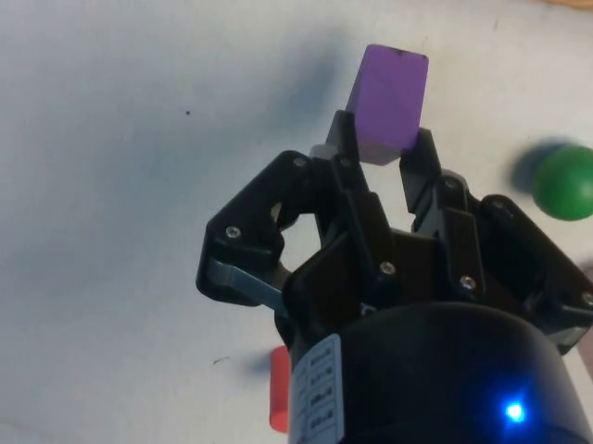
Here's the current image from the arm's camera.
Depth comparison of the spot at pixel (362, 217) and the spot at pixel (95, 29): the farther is the spot at pixel (95, 29).
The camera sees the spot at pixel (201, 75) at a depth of 29.0 cm.
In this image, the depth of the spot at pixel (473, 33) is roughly 28.2 cm.
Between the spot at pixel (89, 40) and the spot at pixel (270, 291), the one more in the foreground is the spot at pixel (270, 291).
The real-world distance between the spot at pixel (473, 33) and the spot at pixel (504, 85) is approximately 3.6 cm.
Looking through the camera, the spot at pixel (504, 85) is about 30.2 cm away.
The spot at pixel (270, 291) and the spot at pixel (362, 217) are 3.3 cm apart.
